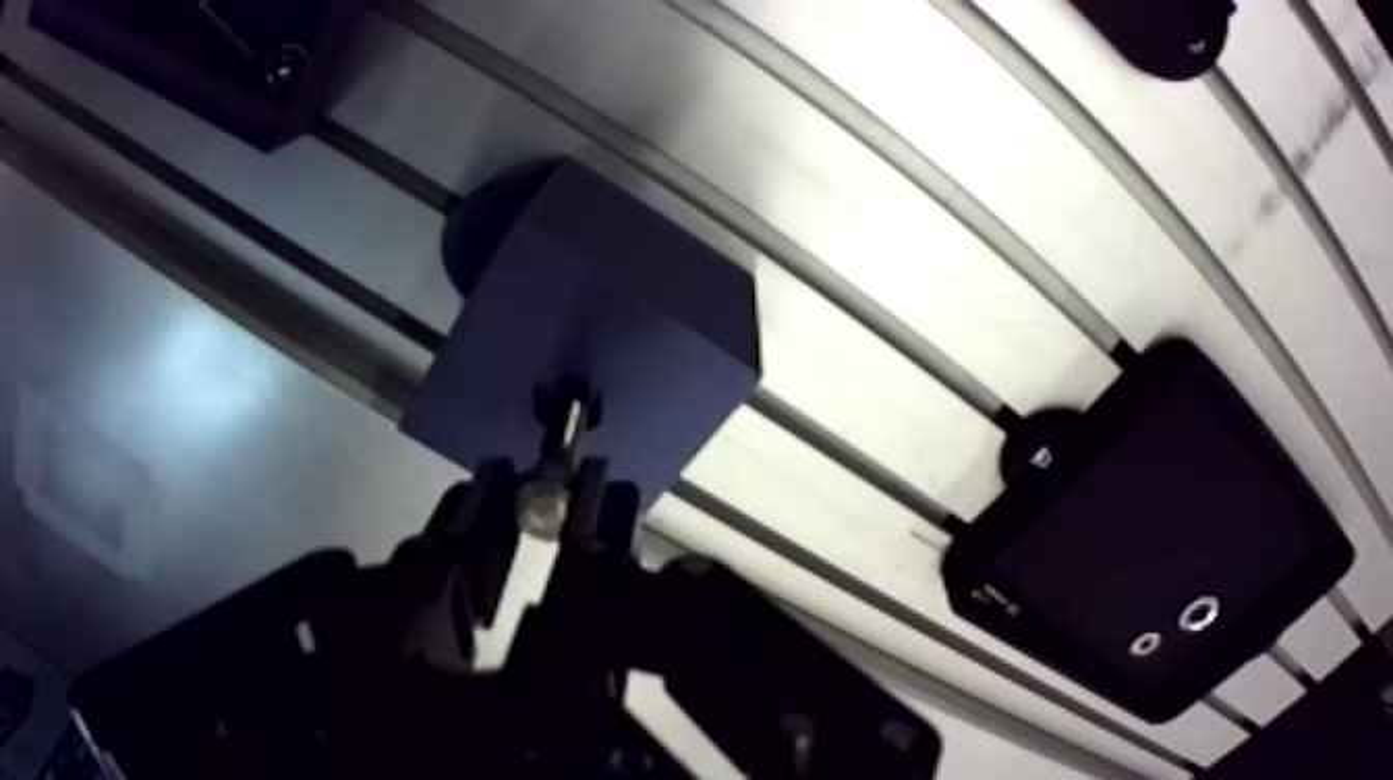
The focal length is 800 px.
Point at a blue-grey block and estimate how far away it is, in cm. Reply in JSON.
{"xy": [612, 301], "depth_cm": 19.5}
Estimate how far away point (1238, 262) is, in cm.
24.6
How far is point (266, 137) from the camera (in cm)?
21.1
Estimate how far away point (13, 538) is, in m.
0.341
